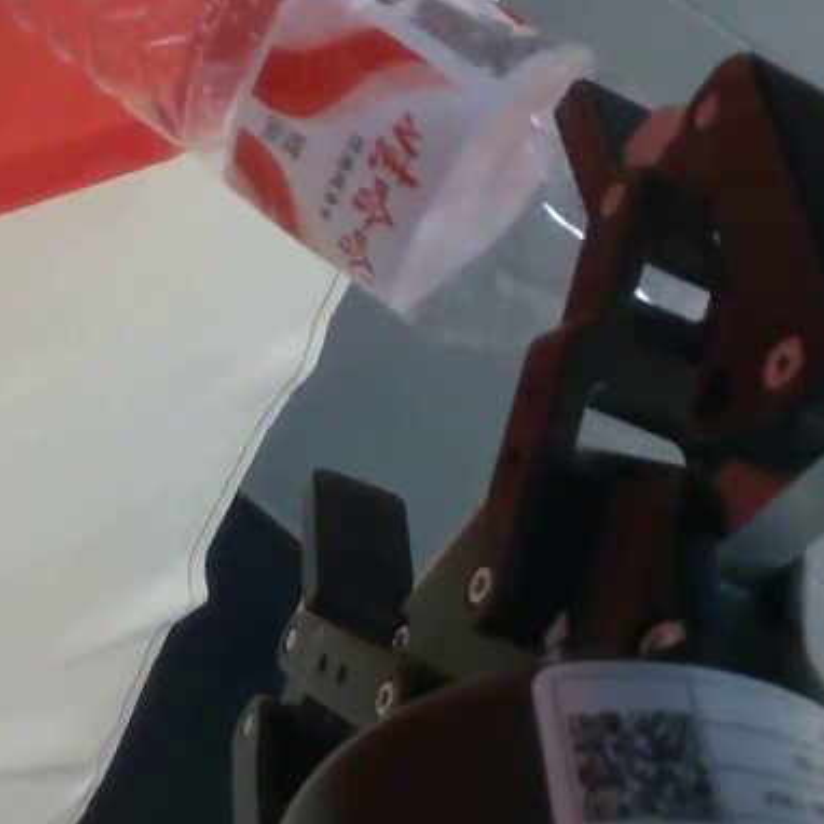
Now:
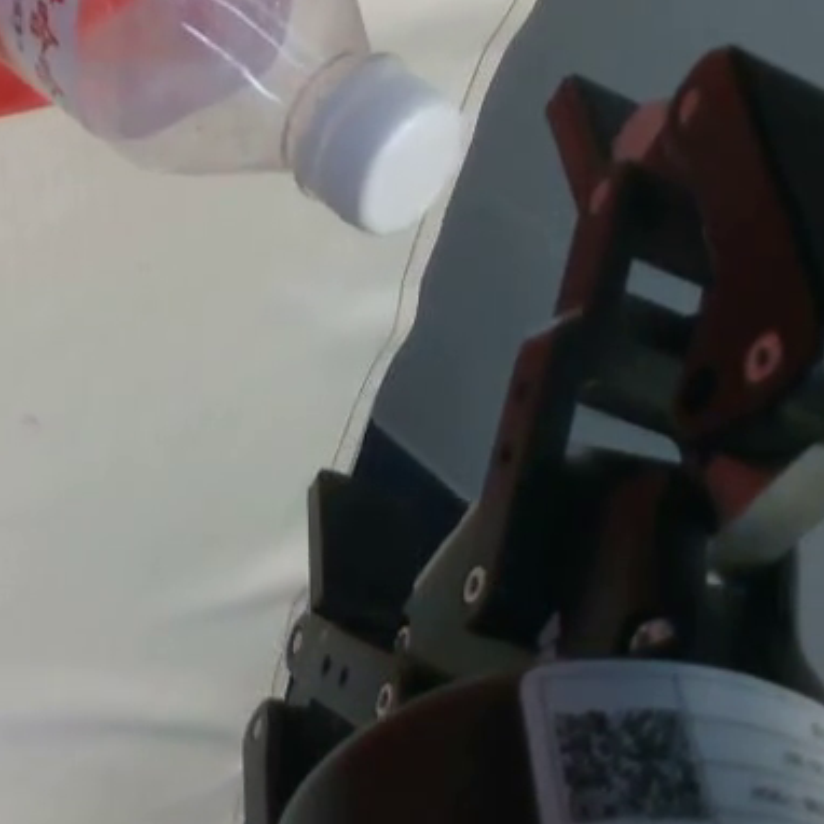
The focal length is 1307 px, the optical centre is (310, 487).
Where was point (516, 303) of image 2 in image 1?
hidden
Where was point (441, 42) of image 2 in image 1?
hidden
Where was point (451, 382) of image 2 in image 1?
hidden
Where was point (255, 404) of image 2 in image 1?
[173, 450]
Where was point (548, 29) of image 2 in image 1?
hidden
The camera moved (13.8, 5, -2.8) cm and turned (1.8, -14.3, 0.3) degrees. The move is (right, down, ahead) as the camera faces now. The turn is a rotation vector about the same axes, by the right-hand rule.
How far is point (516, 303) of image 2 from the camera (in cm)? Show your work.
Same point in image 1: hidden, so can't triangulate
Depth by eye: about 159.8 cm
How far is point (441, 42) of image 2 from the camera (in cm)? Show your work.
Same point in image 1: hidden, so can't triangulate
Depth by eye: about 65.6 cm
